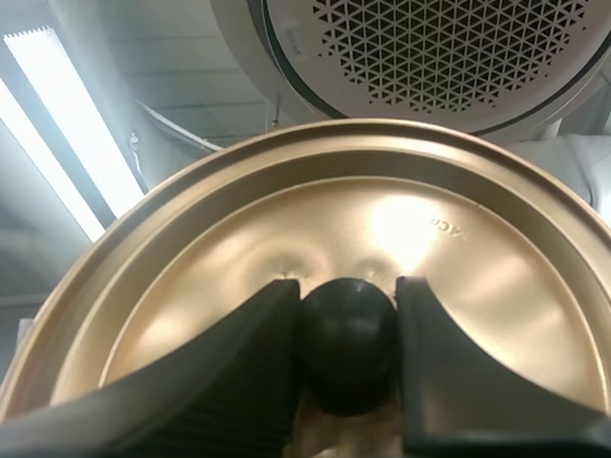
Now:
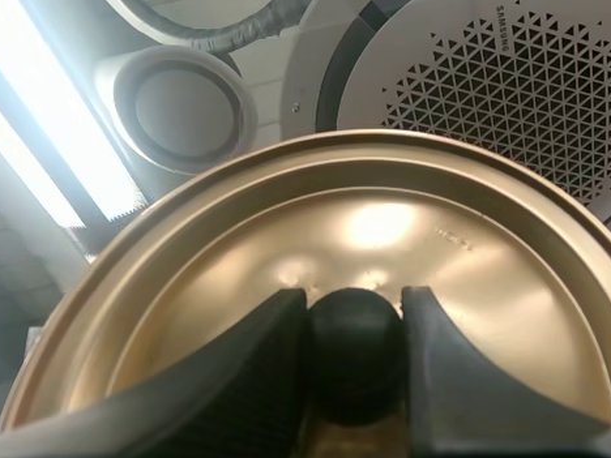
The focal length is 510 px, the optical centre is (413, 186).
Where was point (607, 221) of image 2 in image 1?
[534, 109]
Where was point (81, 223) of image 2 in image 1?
out of view
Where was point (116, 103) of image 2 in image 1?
out of view
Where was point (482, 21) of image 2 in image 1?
out of view
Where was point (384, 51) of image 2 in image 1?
out of view
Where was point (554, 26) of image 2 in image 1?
out of view
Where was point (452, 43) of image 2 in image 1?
out of view
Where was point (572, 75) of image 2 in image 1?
out of view
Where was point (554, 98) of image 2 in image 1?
out of view
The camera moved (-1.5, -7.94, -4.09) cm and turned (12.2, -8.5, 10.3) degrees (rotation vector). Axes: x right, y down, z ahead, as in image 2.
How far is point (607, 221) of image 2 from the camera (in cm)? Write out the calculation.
Match in image 1: (534, 109)
Lens distortion: small
With the camera's turn undone = (534, 109) rotated by (-12.2, 8.5, -10.3) degrees = (608, 189)
Disparity in y = 189 - 221 = -32 px
Pixels from centre = 189 - 186 = 3 px
Depth = (focal length × move down - pixels from centre × move ahead) / disparity = (510 × (-7.94) - 3 × (-4.09)) / (-32) = (-4049.4 - (-12.27)) / (-32) = -4037.13 / (-32) = 126.2 cm
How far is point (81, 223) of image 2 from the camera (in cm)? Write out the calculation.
Match in image 1: out of view, so can't triangulate
Depth ≈ 124.8 cm
